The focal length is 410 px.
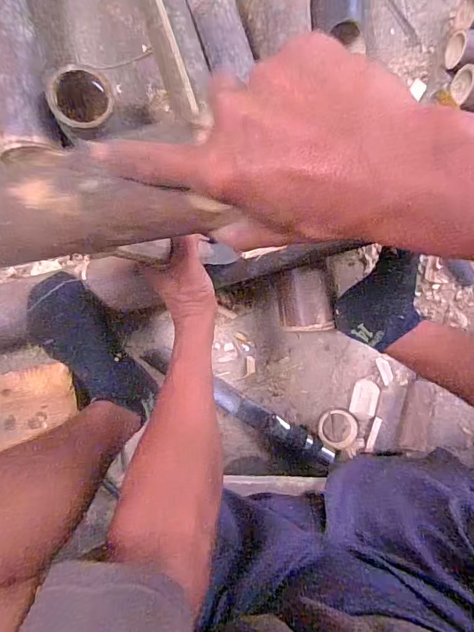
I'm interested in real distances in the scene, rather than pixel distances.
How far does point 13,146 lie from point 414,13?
2.149 ft

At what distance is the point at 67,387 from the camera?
557mm

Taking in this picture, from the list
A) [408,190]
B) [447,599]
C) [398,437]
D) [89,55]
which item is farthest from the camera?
[398,437]

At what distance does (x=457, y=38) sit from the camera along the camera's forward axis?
0.643m

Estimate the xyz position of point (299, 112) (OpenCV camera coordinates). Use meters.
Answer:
(0.027, -0.088, 0.175)

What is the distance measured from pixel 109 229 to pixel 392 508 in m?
0.409

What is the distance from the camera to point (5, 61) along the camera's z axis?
19.44 inches

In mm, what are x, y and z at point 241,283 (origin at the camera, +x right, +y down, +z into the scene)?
(6, -50, 629)

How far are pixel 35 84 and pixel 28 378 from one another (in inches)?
14.90

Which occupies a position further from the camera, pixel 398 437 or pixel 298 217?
pixel 398 437

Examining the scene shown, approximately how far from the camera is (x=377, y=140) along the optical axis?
0.167 meters

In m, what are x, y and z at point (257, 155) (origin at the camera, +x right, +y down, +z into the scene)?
(0.009, -0.071, 0.180)

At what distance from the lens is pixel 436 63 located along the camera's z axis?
670 millimetres

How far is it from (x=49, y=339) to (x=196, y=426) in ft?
0.818

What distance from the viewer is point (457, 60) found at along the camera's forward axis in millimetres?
650

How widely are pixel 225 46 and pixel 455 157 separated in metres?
0.510

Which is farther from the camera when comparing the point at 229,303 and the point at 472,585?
the point at 229,303

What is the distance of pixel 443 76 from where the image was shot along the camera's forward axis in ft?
2.195

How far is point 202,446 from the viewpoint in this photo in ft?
1.220

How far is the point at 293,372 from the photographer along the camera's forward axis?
0.654m

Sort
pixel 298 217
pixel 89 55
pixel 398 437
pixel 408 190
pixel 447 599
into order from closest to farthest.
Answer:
pixel 408 190 → pixel 298 217 → pixel 447 599 → pixel 89 55 → pixel 398 437

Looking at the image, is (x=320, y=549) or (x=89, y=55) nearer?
(x=320, y=549)

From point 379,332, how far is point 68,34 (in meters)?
0.618
